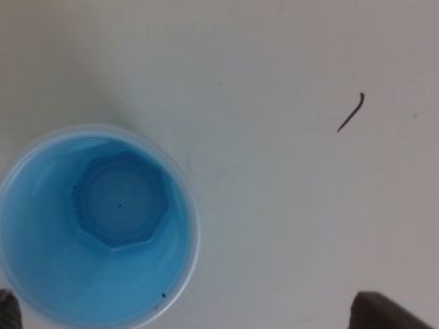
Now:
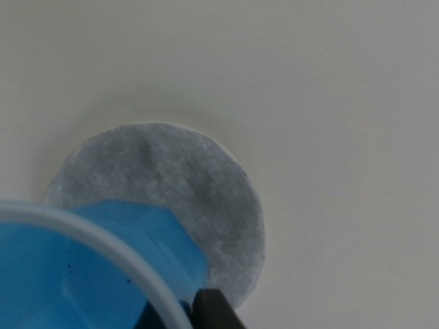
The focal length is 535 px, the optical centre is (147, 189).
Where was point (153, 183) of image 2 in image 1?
out of view
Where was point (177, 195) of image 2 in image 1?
out of view
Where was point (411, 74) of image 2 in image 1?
out of view
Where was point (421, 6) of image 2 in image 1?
out of view
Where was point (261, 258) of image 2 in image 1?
out of view
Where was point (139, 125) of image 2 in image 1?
out of view
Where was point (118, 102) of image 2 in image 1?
out of view
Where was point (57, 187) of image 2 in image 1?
out of view
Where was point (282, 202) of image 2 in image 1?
out of view
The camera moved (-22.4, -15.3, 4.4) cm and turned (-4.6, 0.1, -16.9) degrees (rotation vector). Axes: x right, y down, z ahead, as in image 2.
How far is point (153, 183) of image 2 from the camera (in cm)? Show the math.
In image 1: out of view, so can't triangulate
Depth ≈ 20.0 cm
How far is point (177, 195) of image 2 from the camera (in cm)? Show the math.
In image 1: out of view, so can't triangulate
Depth ≈ 19.9 cm
